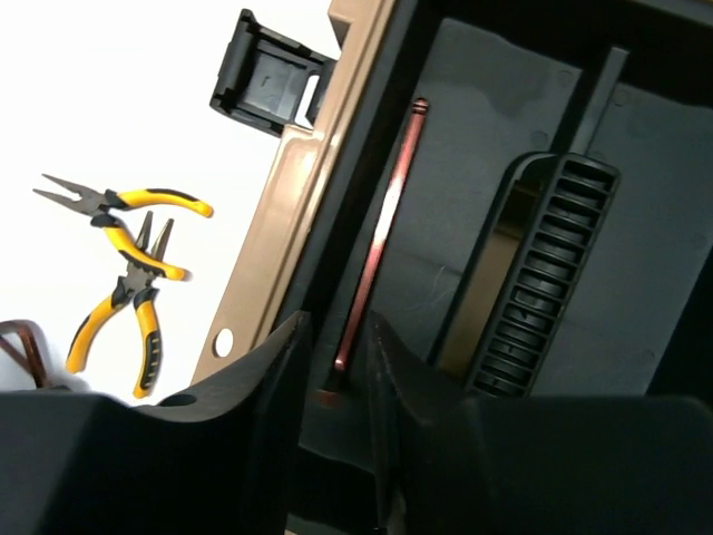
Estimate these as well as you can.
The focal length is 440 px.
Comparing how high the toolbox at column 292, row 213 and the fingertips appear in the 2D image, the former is higher.
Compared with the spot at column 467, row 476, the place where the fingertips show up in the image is higher.
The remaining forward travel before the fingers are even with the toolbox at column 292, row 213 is 60 millimeters.
